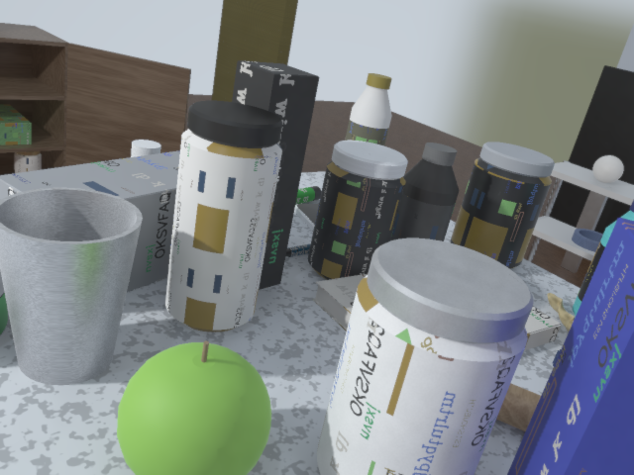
Which has more distance from the camera: the jar at (x=356, y=208) or the cup at (x=65, y=278)? Format: JSON -> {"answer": "jar"}
Which has more distance from the camera: the bottle at (x=428, y=196) or the spot at (x=26, y=310)? Format: JSON -> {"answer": "bottle at (x=428, y=196)"}
Which has more distance from the camera: the spot at (x=406, y=427) or the spot at (x=519, y=173)? Format: JSON -> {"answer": "spot at (x=519, y=173)"}
Which has more distance from the camera: the spot at (x=591, y=466) or the spot at (x=149, y=375)? Format: JSON -> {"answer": "spot at (x=149, y=375)"}
What's the camera depth reading for the spot at (x=615, y=238)? Give it in m. Format: JSON -> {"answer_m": 0.24}
how far apart the jar at (x=356, y=208) and the bottle at (x=428, y=196)
Give it in m. Format: JSON -> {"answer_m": 0.09}
